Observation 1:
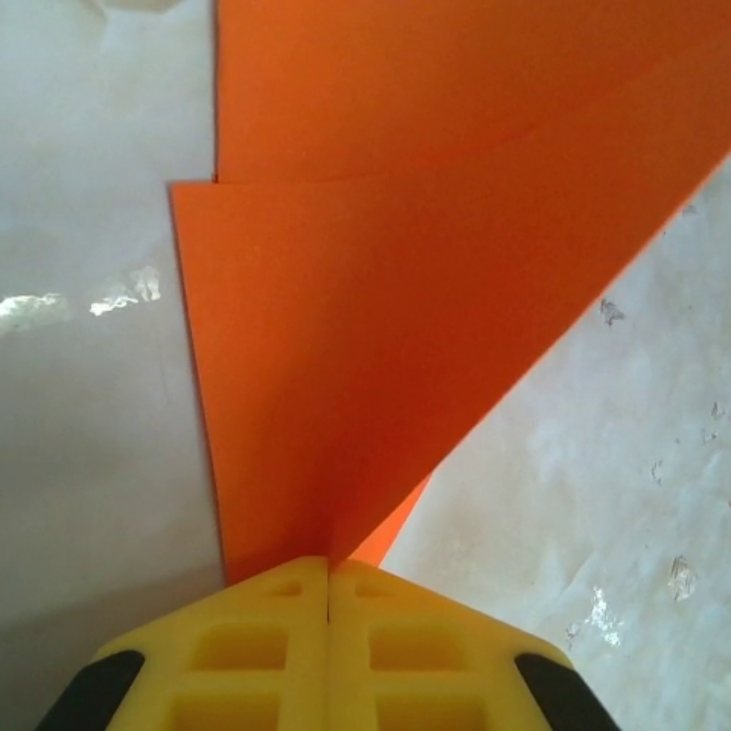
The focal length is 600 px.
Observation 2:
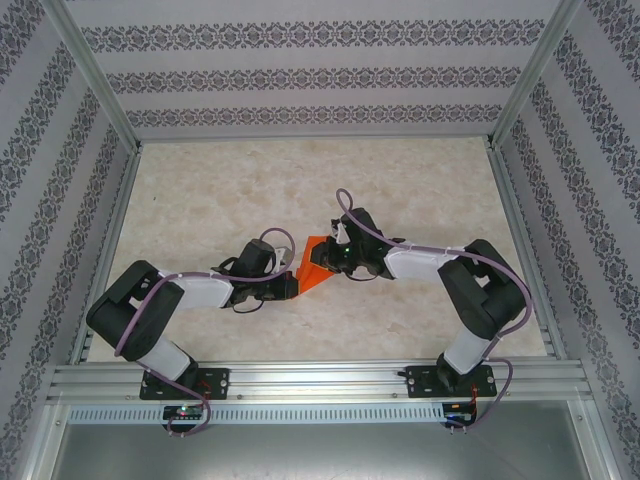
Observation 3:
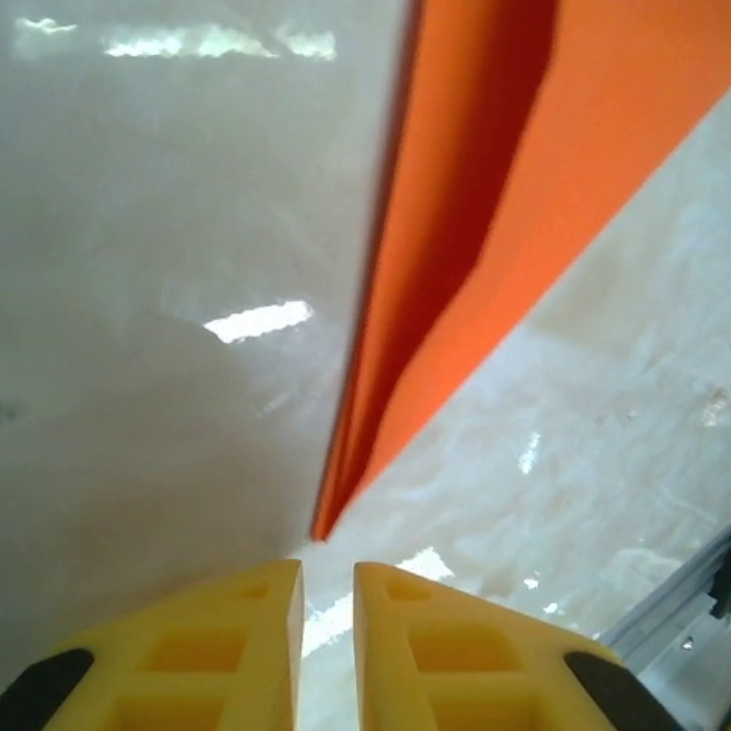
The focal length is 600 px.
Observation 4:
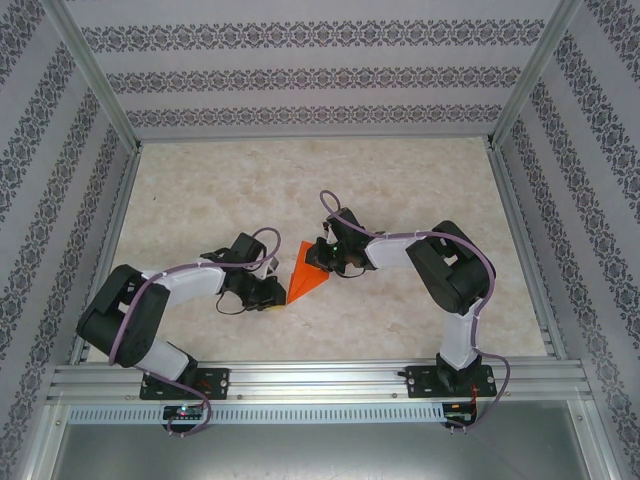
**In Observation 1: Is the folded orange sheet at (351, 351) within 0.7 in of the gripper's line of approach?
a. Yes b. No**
b.

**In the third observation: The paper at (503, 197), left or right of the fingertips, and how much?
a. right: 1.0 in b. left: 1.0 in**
a.

